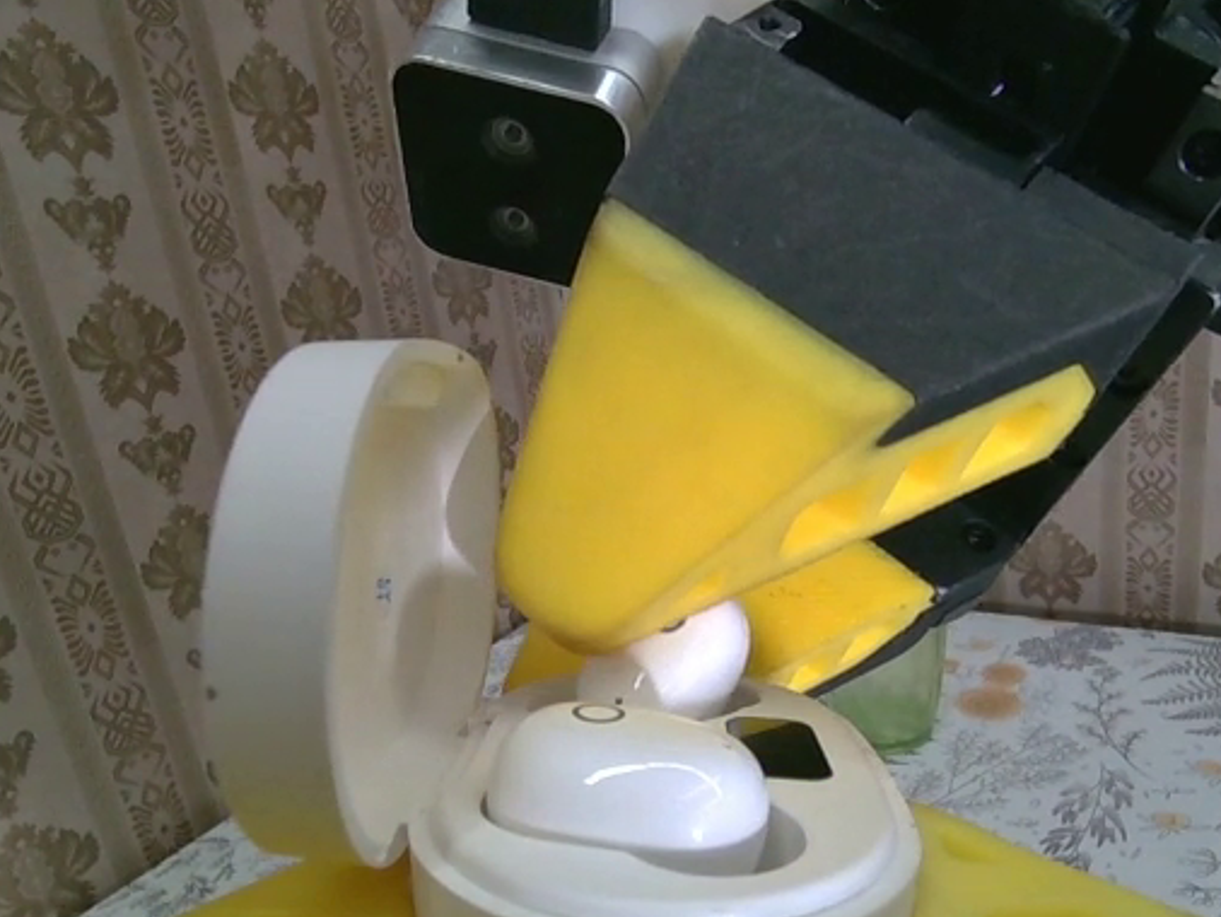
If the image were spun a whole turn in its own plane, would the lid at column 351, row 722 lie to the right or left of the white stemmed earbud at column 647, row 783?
left
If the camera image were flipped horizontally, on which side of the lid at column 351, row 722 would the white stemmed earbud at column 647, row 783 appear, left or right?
left
